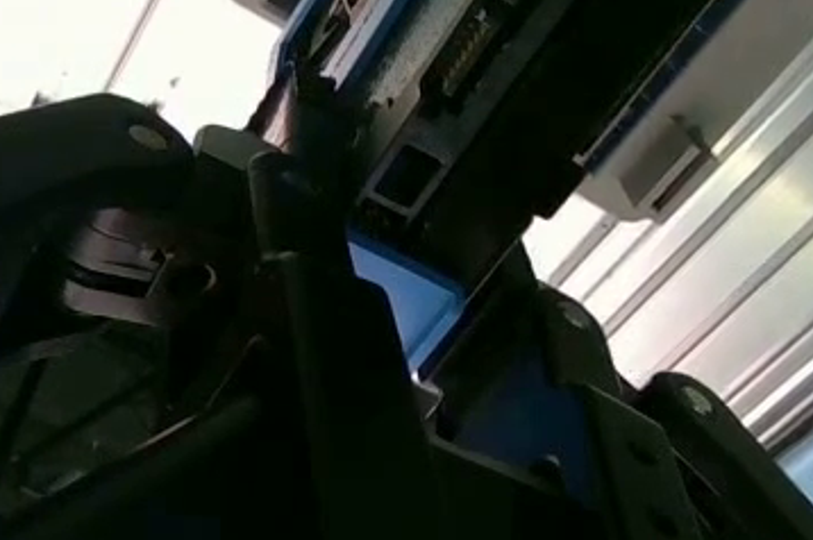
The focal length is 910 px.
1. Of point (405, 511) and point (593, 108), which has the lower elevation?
Point (593, 108).
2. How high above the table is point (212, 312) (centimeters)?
Approximately 26.0 cm.
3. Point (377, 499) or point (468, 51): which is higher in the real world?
Point (377, 499).
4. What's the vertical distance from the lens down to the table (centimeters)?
Approximately 34.9 cm.
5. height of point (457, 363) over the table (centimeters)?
Approximately 24.7 cm.
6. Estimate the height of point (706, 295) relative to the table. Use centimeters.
Approximately 0.0 cm.
